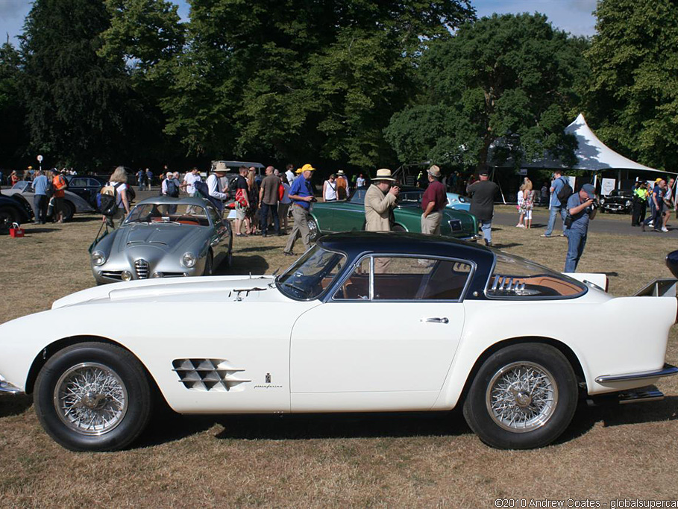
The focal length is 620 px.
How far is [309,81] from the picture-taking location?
31.1 metres

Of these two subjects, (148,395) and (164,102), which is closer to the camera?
(148,395)

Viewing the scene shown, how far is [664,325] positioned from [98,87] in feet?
152

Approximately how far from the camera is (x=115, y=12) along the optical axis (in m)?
33.8

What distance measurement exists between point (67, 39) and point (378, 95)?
28.0 m

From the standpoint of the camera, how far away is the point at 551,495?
363 centimetres

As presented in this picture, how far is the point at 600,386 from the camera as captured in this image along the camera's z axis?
4.17 m

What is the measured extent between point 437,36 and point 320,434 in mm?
32494

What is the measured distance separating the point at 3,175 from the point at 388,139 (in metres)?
30.9

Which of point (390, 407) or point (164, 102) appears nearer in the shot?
point (390, 407)

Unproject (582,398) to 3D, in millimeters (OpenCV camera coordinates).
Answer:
(1820, 1072, 4646)

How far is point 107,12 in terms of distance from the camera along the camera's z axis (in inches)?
1825

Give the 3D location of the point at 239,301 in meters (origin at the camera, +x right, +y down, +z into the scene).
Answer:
(-0.68, 0.32, 4.20)

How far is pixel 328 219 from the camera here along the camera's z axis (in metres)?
15.0

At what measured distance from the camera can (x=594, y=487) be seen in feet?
12.2

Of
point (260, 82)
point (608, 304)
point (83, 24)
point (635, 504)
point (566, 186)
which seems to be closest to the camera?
point (635, 504)

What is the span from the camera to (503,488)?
3.70 m

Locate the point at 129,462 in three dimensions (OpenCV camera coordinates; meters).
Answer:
(-1.33, 1.31, 3.91)

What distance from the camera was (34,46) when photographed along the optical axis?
47.4m

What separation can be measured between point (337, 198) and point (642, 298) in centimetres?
2006

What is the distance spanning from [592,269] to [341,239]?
28.3 ft

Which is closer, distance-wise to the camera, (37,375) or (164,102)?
(37,375)

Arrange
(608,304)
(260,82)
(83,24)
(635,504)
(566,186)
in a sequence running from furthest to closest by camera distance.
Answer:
(83,24)
(260,82)
(566,186)
(608,304)
(635,504)
